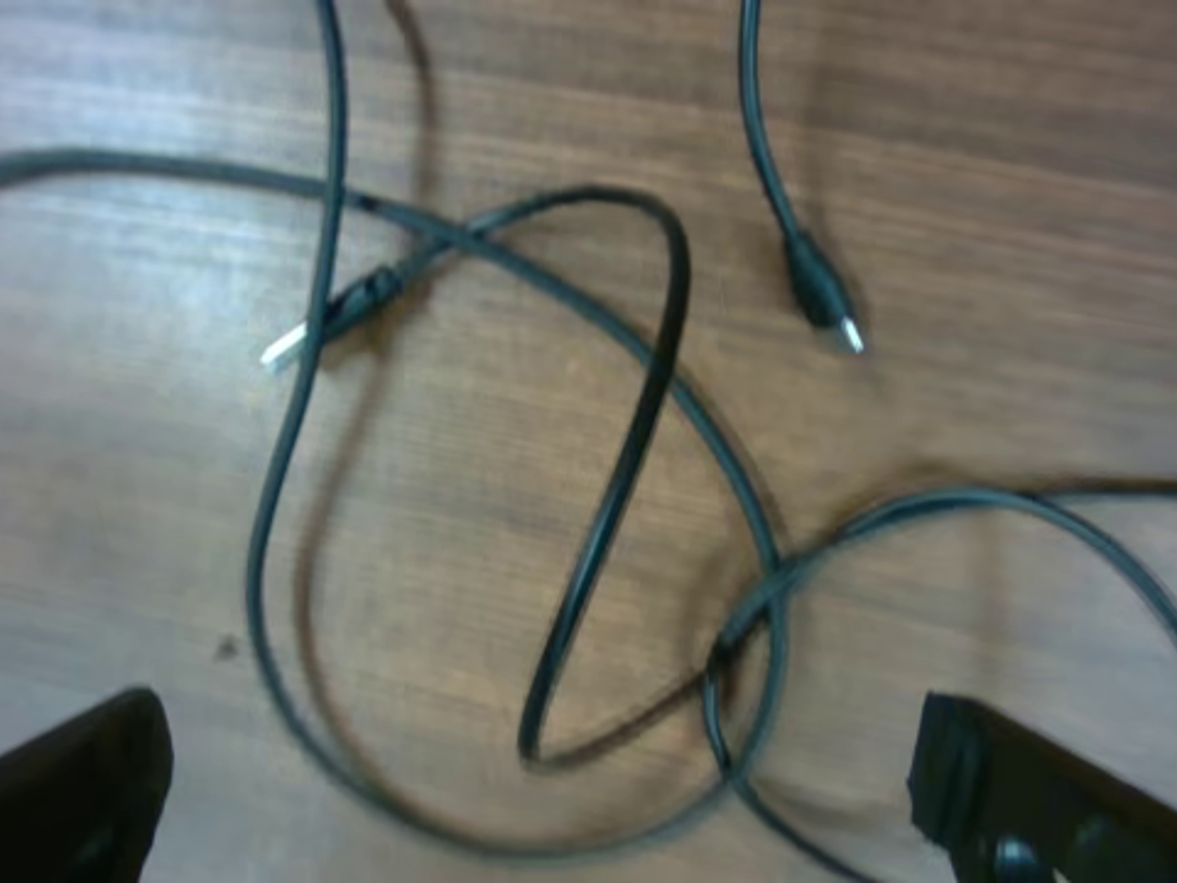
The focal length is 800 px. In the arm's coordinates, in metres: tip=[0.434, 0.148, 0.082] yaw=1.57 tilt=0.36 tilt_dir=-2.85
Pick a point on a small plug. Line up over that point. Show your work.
Small plug: pixel (820, 293)
Where the gripper would land: (598, 556)
Offset right in the picture ≈ 0.049 m
Offset up in the picture ≈ 0.060 m
Picture right, in the arm's axes = (cos(yaw), sin(yaw)) = (cos(1.57), sin(1.57)) = (0.001, 1.000)
Picture up, in the arm's axes = (-sin(yaw), cos(yaw)) = (-1.000, 0.001)
Move = offset right · picture right + offset up · picture up = 0.049 · (0.001, 1.000) + 0.060 · (-1.000, 0.001) = (-0.060, 0.049) m
Target = tip + move = (0.434, 0.148) + (-0.060, 0.049) = (0.374, 0.197) m
Distance to move = √((-0.060)² + 0.049²) = 0.077 m
Lined up to begin with (within 0.02 m)? 0.077 ≥ 0.02, so no
